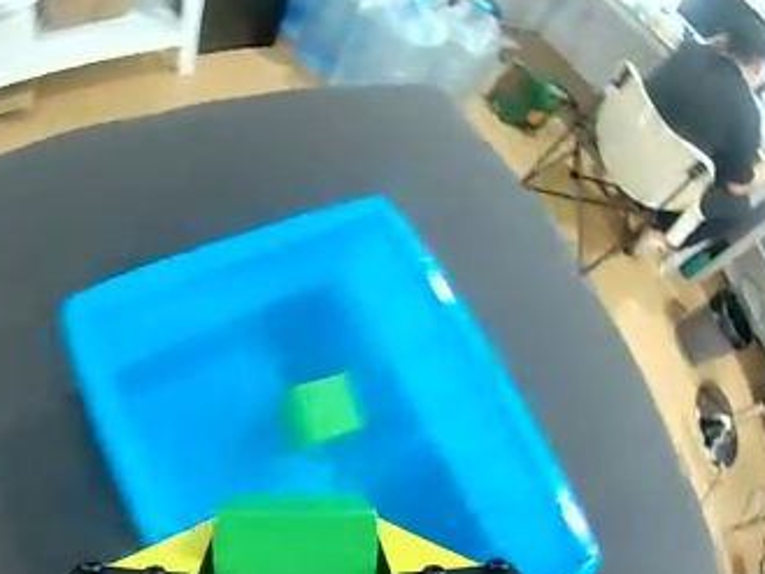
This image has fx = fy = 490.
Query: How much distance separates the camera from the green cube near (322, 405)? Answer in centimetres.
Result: 23.5
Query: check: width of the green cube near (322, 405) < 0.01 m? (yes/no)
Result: No
